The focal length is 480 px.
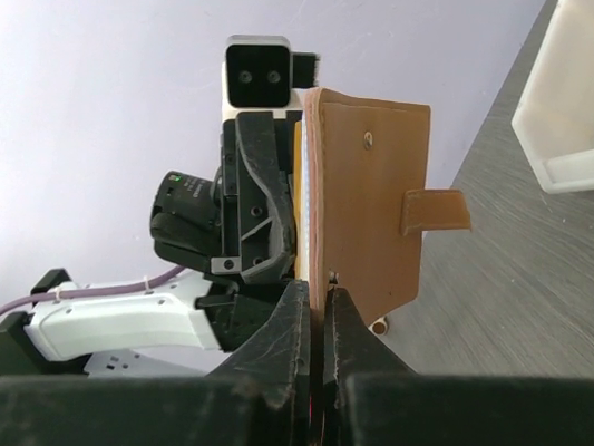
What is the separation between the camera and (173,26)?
2.292 ft

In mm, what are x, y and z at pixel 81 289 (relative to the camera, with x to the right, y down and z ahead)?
(-201, 63, 463)

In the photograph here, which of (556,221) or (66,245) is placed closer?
(556,221)

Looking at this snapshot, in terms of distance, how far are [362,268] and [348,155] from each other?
37 mm

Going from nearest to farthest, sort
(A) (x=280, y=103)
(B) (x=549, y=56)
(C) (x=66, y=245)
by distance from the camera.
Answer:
(A) (x=280, y=103), (B) (x=549, y=56), (C) (x=66, y=245)

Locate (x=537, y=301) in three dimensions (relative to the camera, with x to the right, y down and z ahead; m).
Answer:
(0.201, 0.065, 0.385)

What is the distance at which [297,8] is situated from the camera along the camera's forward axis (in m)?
0.689

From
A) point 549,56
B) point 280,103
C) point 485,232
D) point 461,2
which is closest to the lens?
point 280,103

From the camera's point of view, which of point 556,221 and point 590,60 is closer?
point 590,60

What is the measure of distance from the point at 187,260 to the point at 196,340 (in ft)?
0.263

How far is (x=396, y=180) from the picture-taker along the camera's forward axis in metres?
0.159

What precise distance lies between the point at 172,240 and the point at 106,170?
1.452 ft

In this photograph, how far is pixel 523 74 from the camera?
59.2 cm

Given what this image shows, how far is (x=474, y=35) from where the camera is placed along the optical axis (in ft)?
2.274

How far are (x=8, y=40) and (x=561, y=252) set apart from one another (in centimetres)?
75.4

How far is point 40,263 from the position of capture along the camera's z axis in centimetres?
80.3

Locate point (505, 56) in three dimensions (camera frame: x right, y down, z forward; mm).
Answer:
(309, -247, 699)

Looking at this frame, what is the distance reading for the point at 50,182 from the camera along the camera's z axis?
76.5cm

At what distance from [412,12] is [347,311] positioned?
2.223 feet

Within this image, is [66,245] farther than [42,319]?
Yes

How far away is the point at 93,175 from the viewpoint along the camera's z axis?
76.1cm

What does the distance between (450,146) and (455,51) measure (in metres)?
0.138

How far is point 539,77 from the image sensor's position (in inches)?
14.70
